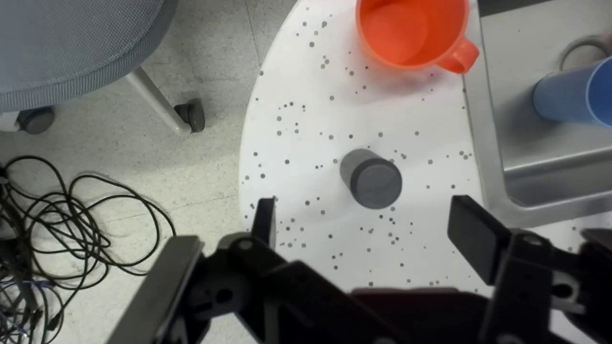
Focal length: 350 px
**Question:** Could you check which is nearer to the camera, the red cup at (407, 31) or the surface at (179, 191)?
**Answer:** The red cup at (407, 31).

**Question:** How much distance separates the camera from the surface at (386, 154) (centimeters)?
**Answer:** 22.6 cm.

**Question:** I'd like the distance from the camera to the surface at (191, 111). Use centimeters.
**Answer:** 72.9 cm.

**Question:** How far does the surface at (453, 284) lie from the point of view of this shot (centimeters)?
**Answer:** 23.8 cm.

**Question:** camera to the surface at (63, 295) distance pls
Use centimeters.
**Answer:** 85.5 cm.

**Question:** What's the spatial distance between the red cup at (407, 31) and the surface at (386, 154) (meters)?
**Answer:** 0.075 m.

